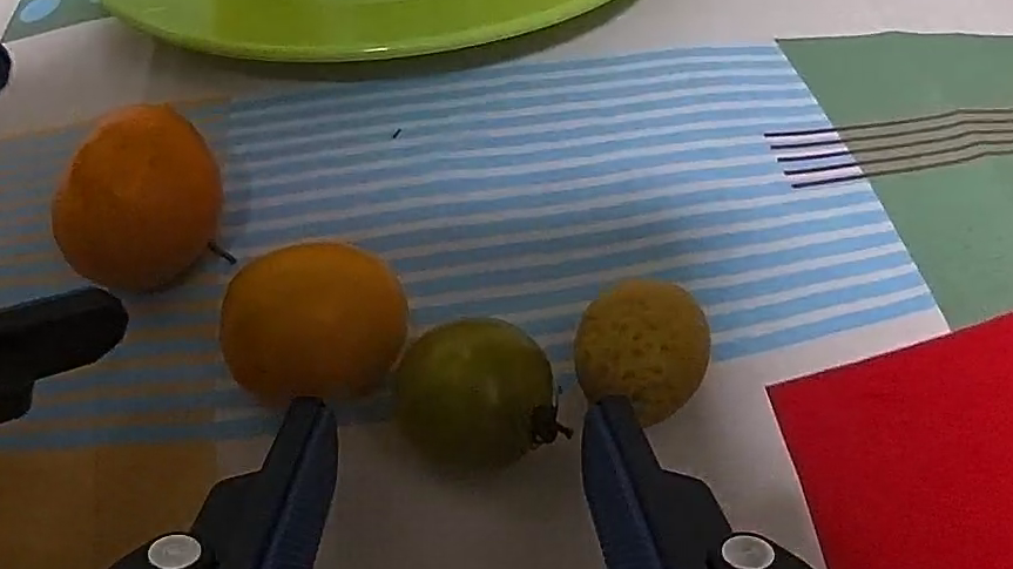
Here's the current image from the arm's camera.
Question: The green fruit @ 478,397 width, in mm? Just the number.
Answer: 27

